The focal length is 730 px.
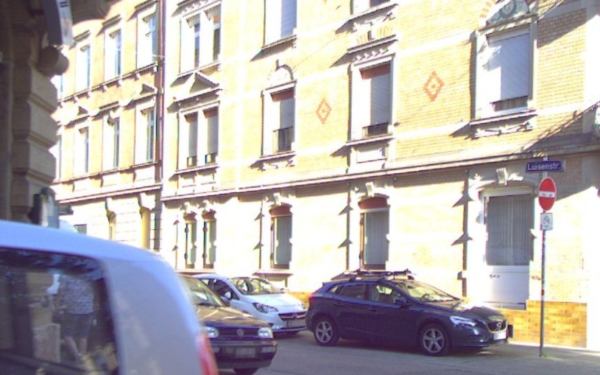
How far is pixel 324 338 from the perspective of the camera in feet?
50.8

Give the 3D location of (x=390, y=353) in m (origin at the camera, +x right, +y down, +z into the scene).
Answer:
(1.70, 3.02, 13.75)

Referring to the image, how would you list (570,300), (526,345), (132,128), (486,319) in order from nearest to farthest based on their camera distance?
1. (486,319)
2. (526,345)
3. (570,300)
4. (132,128)

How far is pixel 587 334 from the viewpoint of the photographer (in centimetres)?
1519

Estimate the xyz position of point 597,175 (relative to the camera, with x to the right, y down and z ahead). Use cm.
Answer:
(603, -18, 1557)

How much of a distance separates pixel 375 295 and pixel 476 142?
4.83m

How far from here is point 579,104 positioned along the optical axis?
1600 cm

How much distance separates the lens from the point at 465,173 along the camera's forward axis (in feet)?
58.3

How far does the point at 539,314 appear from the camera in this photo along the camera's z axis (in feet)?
52.5

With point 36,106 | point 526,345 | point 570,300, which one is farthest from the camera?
point 570,300

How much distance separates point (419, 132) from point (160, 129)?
11.8 metres

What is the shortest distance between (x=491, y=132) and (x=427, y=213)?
2.41m

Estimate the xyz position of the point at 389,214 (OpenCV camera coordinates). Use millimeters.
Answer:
(2309, 696, 19350)

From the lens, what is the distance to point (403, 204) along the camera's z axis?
18961mm

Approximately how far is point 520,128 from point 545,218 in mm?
3679

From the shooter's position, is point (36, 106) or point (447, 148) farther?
point (447, 148)

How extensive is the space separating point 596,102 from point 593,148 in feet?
2.91

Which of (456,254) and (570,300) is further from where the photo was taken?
(456,254)

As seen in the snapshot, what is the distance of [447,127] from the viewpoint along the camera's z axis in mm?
18286

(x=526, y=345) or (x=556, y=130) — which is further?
(x=556, y=130)

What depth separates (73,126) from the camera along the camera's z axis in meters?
32.3

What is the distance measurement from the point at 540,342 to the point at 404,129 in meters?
6.35

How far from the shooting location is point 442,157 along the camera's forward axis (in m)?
18.1
